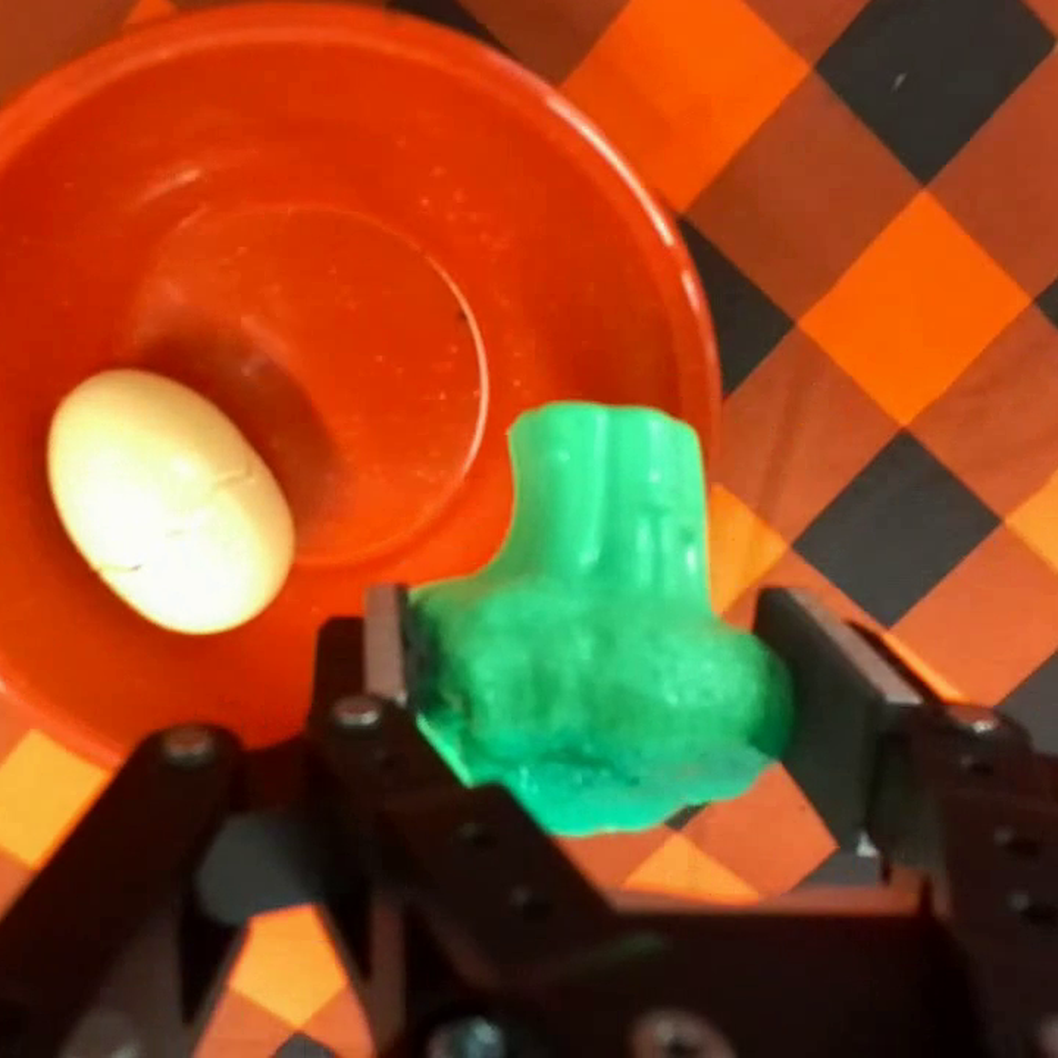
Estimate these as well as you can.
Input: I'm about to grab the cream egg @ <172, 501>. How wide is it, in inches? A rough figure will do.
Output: 2in
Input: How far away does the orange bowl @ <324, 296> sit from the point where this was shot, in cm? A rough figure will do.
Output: 25cm
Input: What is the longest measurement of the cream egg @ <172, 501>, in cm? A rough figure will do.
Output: 6cm
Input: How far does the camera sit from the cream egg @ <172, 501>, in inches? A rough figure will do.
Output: 9in
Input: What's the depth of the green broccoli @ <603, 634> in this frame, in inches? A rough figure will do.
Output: 5in
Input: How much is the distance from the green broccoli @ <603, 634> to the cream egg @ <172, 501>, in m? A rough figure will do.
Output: 0.12m
